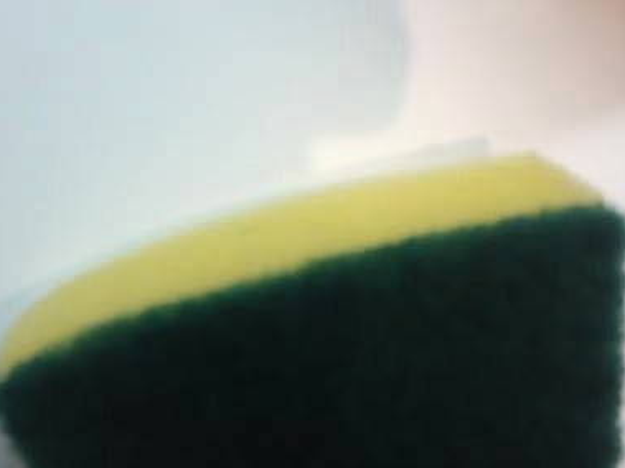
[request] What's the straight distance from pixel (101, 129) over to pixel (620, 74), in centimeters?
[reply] 7.6
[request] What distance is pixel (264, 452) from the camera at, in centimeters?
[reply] 8.9
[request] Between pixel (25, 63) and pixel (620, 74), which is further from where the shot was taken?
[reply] pixel (620, 74)
